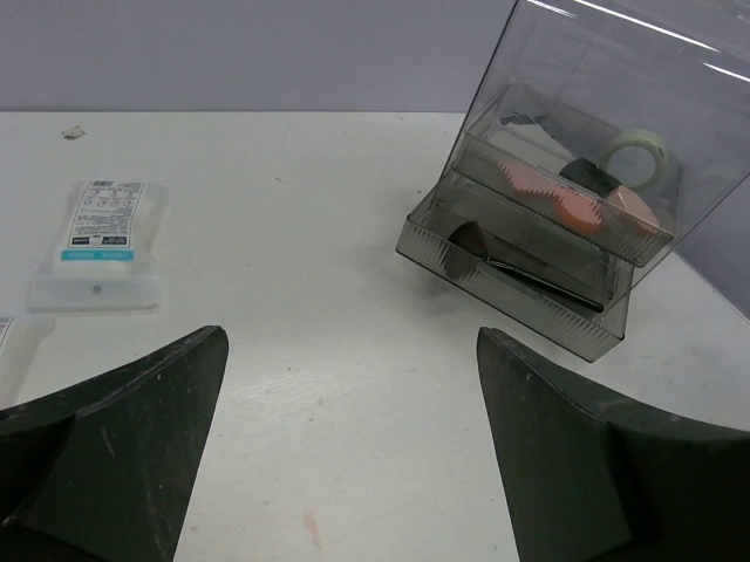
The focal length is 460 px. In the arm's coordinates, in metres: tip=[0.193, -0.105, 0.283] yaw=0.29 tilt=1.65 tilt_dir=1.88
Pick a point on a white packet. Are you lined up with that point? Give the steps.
White packet: at (100, 268)
Spot straight below the gripper: (268, 551)
Gap right in the image ≈ -0.194 m
Gap up in the image ≈ 0.216 m
Image right, in the arm's axes = (cos(yaw), sin(yaw)) = (cos(0.29), sin(0.29)) = (0.958, 0.286)
Image up, in the arm's axes = (-sin(yaw), cos(yaw)) = (-0.286, 0.958)
Move = gap right * image right + gap up * image up = -0.194 * (0.958, 0.286) + 0.216 * (-0.286, 0.958) = (-0.248, 0.151) m
Target = tip + move = (0.193, -0.105) + (-0.248, 0.151) = (-0.055, 0.046) m
Distance to move = sqrt((-0.248)^2 + 0.151^2) = 0.290 m
Lined up (within 0.02 m)? 0.290 >= 0.02, so no
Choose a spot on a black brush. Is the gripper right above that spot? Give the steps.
Black brush: at (466, 237)
Spot straight below the gripper: (268, 551)
Gap right in the image ≈ 0.166 m
Gap up in the image ≈ 0.307 m
Image right, in the arm's axes = (cos(yaw), sin(yaw)) = (cos(0.29), sin(0.29)) = (0.958, 0.286)
Image up, in the arm's axes = (-sin(yaw), cos(yaw)) = (-0.286, 0.958)
Move = gap right * image right + gap up * image up = 0.166 * (0.958, 0.286) + 0.307 * (-0.286, 0.958) = (0.071, 0.342) m
Target = tip + move = (0.193, -0.105) + (0.071, 0.342) = (0.264, 0.237) m
Distance to move = sqrt(0.071^2 + 0.342^2) = 0.349 m
Lined up (within 0.02 m)? 0.349 >= 0.02, so no
